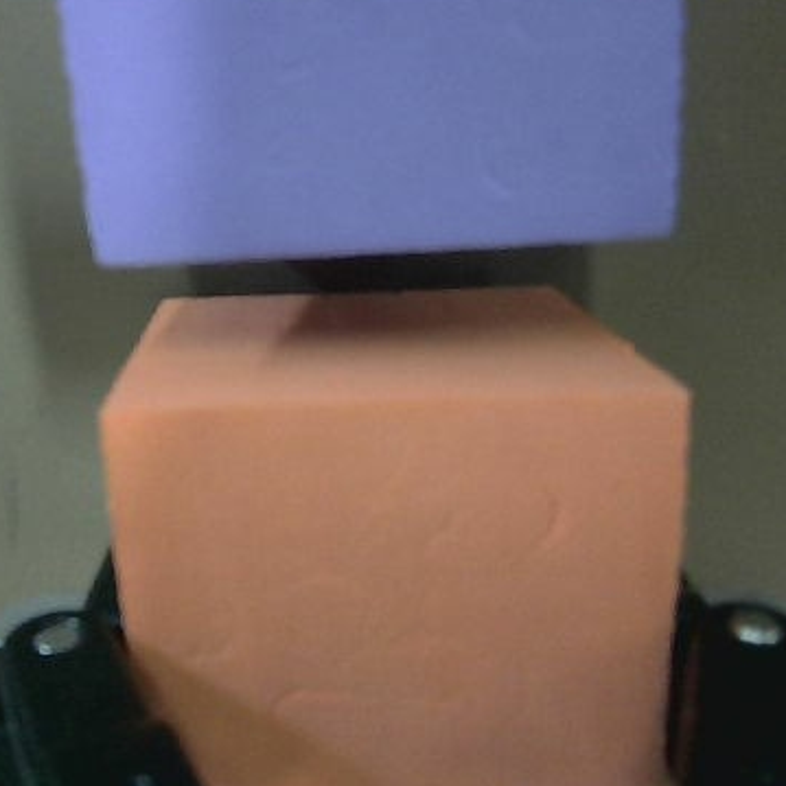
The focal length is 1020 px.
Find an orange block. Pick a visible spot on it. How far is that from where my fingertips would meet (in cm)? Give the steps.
Where the fingertips would meet: at (376, 527), depth ≈ 15.9 cm
Orange block: at (399, 506), depth ≈ 10.9 cm
Forward = object depth - fingertip depth = 10.9 - 15.9 = -5.0 cm
Right of the fingertips ≈ -0.1 cm
Down from the fingertips ≈ -1.4 cm
Distance = √(forward² + right² + down²) = √((-5.0)² + (-0.1)² + (-1.4)²) = 5.2 cm
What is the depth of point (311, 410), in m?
0.11
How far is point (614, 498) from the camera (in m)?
0.11
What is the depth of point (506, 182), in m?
0.10
